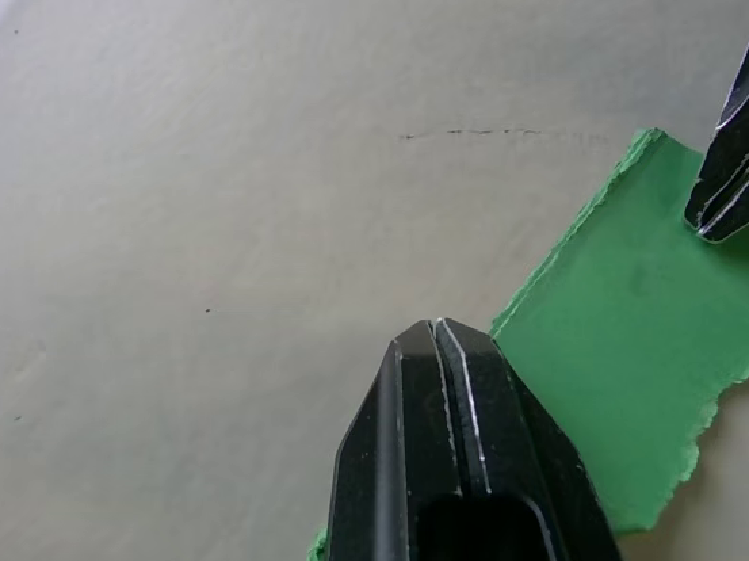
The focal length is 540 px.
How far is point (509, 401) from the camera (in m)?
0.070
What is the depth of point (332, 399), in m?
0.102
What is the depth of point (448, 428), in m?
0.065
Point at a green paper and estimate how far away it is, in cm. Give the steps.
Position in the image: (641, 319)
Edge pixels: (545, 260), (733, 382)
Size in the image = √((733 - 545)² + (382 - 260)²) = 224 px
Real size ≈ 4.0 cm
Distance from the camera = focal length · real size / size in the image = 540 · 4.0 / 224 = 9.6 cm
